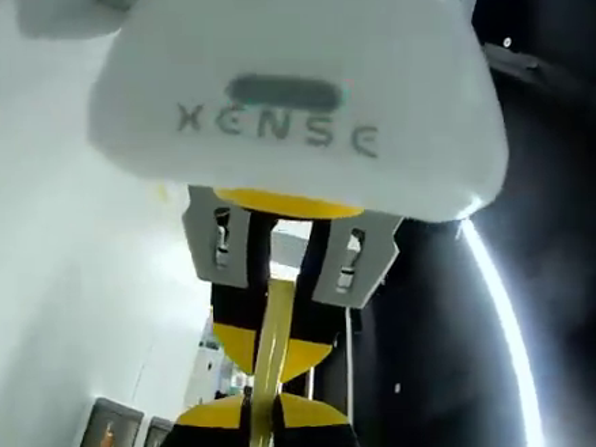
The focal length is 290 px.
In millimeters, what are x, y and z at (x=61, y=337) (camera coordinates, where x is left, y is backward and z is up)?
(197, -165, -90)

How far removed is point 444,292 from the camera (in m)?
2.497

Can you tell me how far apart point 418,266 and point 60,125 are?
3.329 m

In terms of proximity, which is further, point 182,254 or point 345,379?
point 345,379

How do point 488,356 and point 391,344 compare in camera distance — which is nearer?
point 488,356

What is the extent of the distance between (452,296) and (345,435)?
2.778 m

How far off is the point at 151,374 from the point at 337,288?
50.0 cm

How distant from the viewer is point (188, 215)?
0.335ft

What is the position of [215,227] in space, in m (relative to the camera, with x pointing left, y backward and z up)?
(0.031, -0.103, -0.001)

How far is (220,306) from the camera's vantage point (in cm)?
11.6

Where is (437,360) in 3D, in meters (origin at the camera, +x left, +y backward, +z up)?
(-1.344, -2.215, -1.202)

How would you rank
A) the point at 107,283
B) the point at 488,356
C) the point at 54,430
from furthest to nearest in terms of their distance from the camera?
the point at 488,356, the point at 107,283, the point at 54,430

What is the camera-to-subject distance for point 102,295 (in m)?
0.239

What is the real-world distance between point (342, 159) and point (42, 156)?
0.197 meters

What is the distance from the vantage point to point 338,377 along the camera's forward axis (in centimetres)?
383.1

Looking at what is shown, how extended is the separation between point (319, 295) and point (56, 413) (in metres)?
0.256

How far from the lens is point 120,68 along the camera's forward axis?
0.032 m

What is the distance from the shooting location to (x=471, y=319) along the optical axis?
2034 millimetres

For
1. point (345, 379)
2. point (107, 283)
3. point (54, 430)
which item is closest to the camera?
point (54, 430)

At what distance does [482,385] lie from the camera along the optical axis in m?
1.626

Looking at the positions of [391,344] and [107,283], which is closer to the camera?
[107,283]

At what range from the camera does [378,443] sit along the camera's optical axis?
7.795 feet

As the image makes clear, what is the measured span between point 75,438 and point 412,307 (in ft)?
10.510
